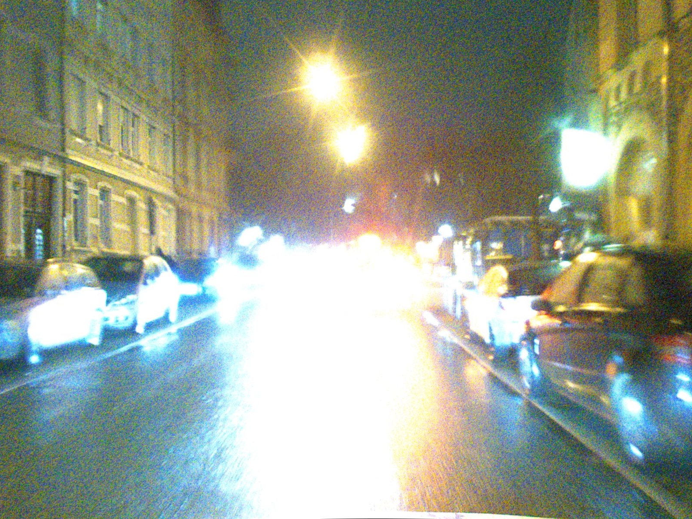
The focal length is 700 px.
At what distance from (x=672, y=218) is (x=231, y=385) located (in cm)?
896

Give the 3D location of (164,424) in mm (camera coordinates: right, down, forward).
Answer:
(-1728, 1492, 6727)

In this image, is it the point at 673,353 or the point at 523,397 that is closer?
the point at 673,353

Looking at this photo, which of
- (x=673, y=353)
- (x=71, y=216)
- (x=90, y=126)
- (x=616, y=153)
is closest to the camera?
(x=673, y=353)

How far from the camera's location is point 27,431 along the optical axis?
6522mm

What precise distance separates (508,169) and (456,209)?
1903cm

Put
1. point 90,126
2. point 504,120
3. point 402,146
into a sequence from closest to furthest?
point 90,126
point 504,120
point 402,146

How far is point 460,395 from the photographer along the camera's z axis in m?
7.91

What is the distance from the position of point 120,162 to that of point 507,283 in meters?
21.3

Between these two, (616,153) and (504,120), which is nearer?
(616,153)

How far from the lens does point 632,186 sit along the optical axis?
607 inches

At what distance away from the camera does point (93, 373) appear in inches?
380

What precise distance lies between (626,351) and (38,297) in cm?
880

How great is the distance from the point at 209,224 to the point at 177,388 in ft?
122

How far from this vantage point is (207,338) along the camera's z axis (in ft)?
44.1

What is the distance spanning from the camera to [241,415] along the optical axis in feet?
23.0

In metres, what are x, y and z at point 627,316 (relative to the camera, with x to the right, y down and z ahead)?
(1.87, 0.36, 4.56)

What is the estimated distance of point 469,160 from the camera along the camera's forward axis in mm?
44703

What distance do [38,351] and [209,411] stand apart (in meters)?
4.35

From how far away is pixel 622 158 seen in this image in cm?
1539

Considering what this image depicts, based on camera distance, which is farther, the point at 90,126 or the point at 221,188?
the point at 221,188

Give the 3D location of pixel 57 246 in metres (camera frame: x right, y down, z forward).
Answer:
(-8.83, -0.39, 21.79)

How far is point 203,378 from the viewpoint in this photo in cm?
888
